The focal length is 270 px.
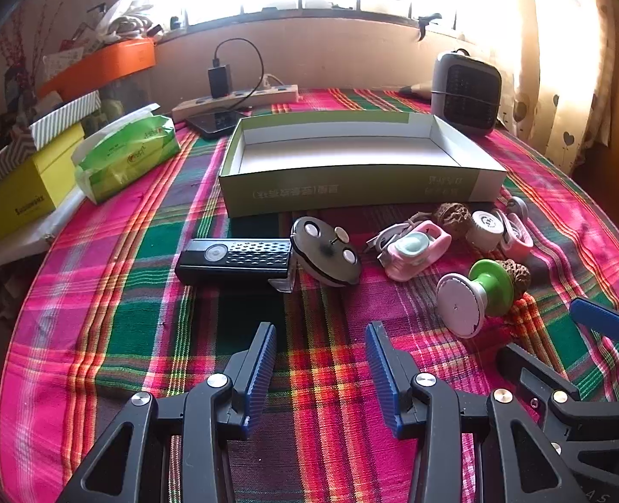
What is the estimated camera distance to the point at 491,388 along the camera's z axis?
9.5 cm

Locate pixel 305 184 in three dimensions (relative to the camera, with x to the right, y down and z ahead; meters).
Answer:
(-0.003, -0.046, 0.179)

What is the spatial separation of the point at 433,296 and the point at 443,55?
37.5 centimetres

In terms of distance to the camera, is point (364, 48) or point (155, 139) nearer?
point (155, 139)

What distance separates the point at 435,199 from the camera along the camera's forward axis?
0.198m

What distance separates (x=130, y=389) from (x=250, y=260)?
0.097 meters

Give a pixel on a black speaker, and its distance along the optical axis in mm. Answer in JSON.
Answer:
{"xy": [235, 260], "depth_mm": 133}

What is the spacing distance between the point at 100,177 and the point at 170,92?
442mm

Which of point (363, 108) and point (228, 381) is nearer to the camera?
point (228, 381)

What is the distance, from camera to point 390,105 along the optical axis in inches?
17.75

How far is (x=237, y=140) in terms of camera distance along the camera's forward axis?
0.790 feet

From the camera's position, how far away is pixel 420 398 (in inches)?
2.65

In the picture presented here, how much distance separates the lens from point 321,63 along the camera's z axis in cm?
53.0

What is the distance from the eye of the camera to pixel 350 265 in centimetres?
14.0

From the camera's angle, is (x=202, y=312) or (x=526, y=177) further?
(x=526, y=177)

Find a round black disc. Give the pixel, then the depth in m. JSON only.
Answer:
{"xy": [325, 249], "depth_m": 0.136}

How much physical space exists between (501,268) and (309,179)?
13.1 centimetres

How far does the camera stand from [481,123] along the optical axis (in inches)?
12.66

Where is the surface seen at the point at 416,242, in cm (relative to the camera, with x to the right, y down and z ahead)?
(5.9, -0.5, 13.8)
